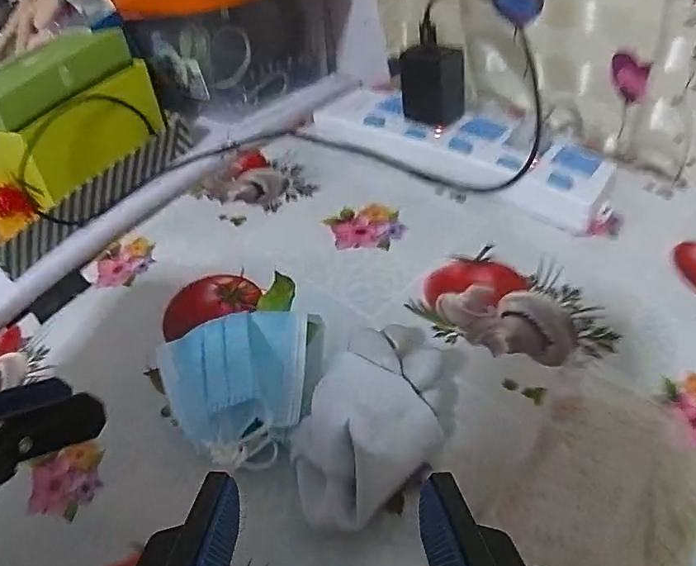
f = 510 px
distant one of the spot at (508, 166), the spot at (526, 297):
spot at (508, 166)
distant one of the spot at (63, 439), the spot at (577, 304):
spot at (577, 304)
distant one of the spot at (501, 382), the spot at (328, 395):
spot at (501, 382)
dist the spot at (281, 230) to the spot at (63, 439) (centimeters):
23
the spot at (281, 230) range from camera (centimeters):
36
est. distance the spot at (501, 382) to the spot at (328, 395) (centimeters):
10
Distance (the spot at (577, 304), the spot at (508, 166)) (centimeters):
12
